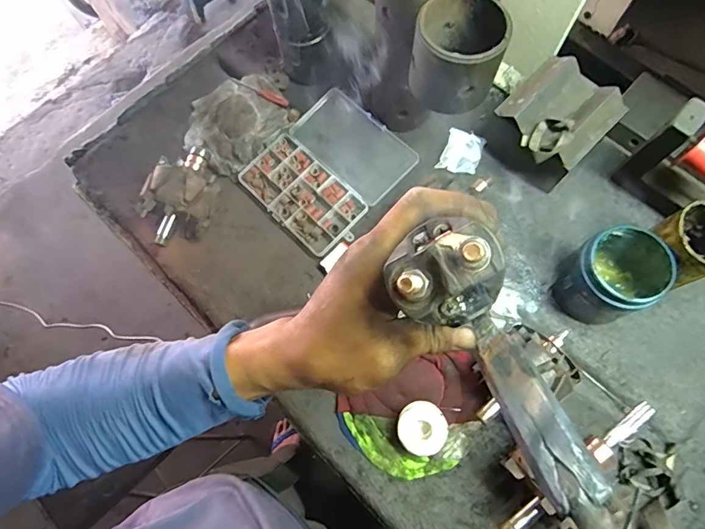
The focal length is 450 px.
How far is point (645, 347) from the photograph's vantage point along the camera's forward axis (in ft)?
1.778

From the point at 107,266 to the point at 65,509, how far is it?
1.149m

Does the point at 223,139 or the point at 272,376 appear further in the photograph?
the point at 223,139

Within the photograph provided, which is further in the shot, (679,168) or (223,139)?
(223,139)

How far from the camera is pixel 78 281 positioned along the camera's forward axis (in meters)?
1.764

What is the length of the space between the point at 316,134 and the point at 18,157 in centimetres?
201.8

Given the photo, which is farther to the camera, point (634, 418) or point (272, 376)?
point (634, 418)

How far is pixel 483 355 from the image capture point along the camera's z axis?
7.73 inches

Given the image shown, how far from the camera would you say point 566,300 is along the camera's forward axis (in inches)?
20.86

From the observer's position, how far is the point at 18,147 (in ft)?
6.620

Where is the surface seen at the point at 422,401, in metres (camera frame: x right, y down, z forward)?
(0.081, 0.158, 0.511)

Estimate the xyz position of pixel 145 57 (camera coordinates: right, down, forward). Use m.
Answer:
(-1.002, -1.002, 2.155)

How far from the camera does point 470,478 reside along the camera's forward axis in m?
0.508

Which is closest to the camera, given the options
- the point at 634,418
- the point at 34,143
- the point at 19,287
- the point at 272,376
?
the point at 272,376

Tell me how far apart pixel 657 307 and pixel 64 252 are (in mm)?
1806

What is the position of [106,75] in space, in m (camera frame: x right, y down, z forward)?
(-1.206, -0.925, 2.184)

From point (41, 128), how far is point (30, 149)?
107mm

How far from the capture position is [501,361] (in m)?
0.190

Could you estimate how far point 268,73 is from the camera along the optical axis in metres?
0.687

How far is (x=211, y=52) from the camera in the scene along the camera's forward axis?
0.700 metres

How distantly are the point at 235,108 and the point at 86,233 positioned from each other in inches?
48.70

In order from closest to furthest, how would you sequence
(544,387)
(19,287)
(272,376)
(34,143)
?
(544,387) < (272,376) < (19,287) < (34,143)

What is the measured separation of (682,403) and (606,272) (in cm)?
17.1
